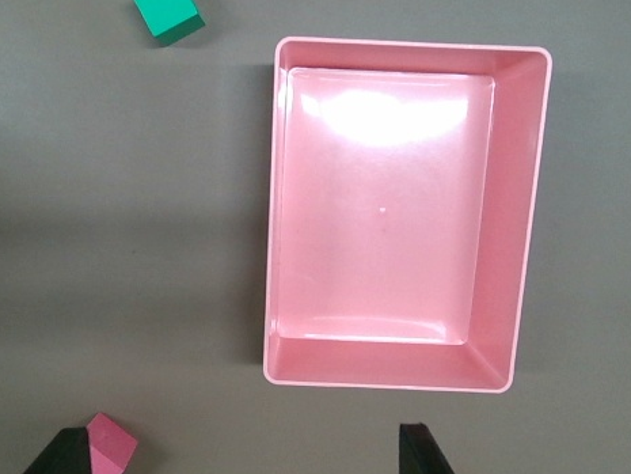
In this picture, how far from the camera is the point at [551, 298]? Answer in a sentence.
The depth of the point at [551, 298] is 61.2 centimeters.
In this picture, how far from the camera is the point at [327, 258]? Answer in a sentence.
The depth of the point at [327, 258] is 59.0 centimeters.
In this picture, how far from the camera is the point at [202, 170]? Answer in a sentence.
The depth of the point at [202, 170] is 56.7 centimeters.
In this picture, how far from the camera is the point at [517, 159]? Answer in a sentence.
The depth of the point at [517, 159] is 51.8 centimeters.
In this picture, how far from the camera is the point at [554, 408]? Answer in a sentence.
The depth of the point at [554, 408] is 63.7 centimeters.
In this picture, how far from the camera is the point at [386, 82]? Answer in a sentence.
The depth of the point at [386, 82] is 55.8 centimeters.
